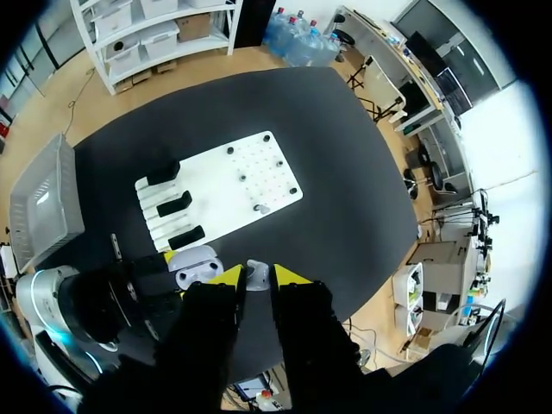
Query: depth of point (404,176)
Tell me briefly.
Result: Somewhere near 149.8 centimeters.
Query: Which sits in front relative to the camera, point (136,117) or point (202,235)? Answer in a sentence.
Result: Point (202,235) sits closer.
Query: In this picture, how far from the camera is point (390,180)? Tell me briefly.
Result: 45.2 centimeters from the camera.
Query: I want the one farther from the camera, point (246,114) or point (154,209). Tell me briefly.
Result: Farther: point (246,114)
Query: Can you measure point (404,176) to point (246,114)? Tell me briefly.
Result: approx 188.3 centimeters
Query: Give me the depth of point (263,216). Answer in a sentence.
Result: The camera is 33.4 centimeters from point (263,216).
